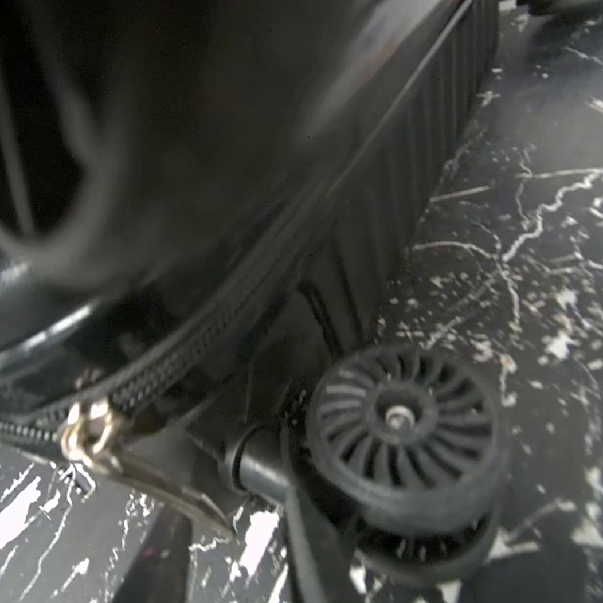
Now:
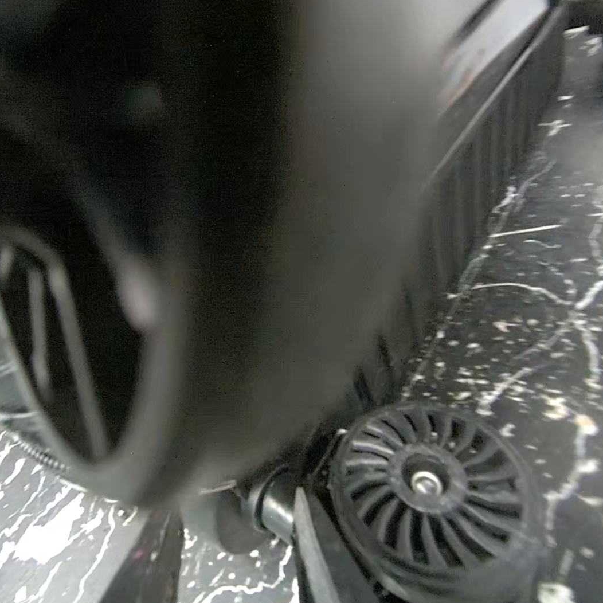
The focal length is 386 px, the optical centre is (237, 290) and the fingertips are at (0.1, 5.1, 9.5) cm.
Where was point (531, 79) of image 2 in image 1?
[469, 43]
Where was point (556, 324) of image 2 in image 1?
[485, 276]
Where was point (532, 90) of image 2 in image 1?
[470, 54]
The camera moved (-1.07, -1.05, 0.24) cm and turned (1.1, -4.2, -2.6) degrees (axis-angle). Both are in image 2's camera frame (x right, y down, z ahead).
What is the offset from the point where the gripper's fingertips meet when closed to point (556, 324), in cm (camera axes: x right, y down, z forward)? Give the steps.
Match in image 1: (485, 276)
Lens distortion: small
Without the rotation = (485, 276) rotated by (-1.1, 4.2, 2.6) degrees = (527, 295)
Parallax in x = 527 - 556 = -29 px
Pixels from centre = 527 - 237 = 290 px
Depth = (focal length × move right - pixels from centre × move ahead) / parallax = (386 × (-1.07) - 290 × 0.24) / (-29) = (-413.02 - 69.6) / (-29) = -482.62 / (-29) = 16.6 cm
Right of the camera = (x - centre x) × depth / focal length = (556 - 237) × 16.6 / 386 = 13.7 cm
Down from the camera = (y - centre y) × depth / focal length = (324 - 290) × 16.6 / 386 = 1.5 cm
Offset = (right, down, depth) - fingertips = (13.7, 1.5, 16.6) - (0.1, 5.1, 9.5) = (13.6, -3.6, 7.1) cm
Between the fingers? no
